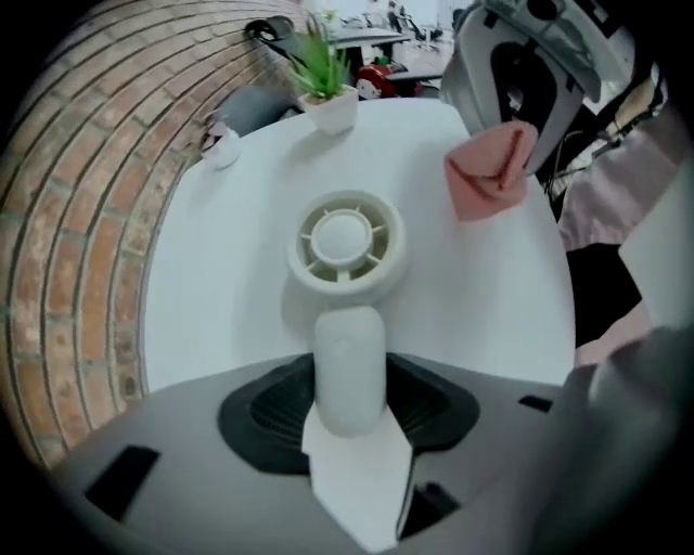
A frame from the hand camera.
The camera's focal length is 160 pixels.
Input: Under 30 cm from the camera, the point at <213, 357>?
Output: Yes.
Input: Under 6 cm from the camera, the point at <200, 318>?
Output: No.
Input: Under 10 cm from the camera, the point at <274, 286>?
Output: No.
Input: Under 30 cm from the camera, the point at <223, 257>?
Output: Yes.
